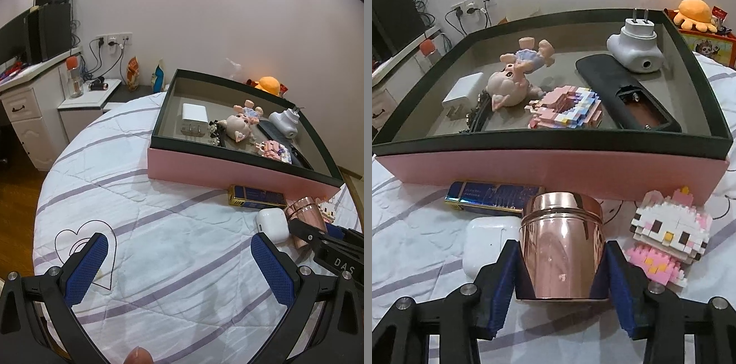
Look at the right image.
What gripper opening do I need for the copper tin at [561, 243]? around 4.0 cm
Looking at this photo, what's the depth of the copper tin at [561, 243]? around 9.7 cm
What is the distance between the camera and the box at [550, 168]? around 13.0 cm
